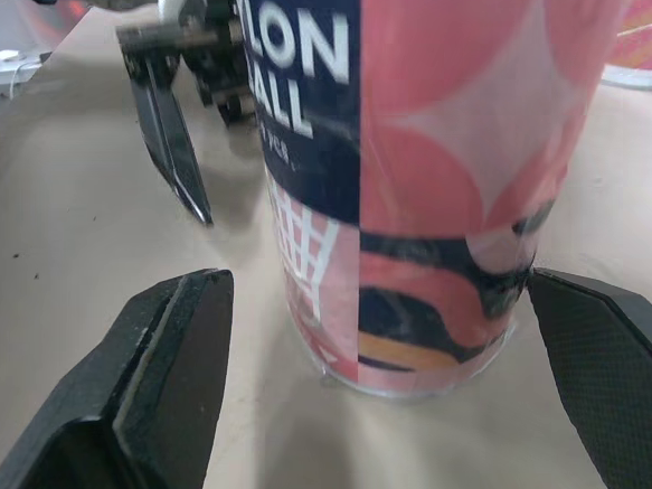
1. Given the spot at [45, 109] and the tube at pixel [427, 175], return the one closer to the camera.
The tube at pixel [427, 175]
2. What's the depth to the spot at [41, 84]?
Approximately 259 millimeters
3. Need depth of the spot at [483, 151] from the camera.
Approximately 64 millimeters
4. I need to know which is nearer the camera, the spot at [556, 353] or the spot at [360, 94].
The spot at [360, 94]
5. how far away is the spot at [265, 488] from the camera in this shot
Approximately 96 millimeters
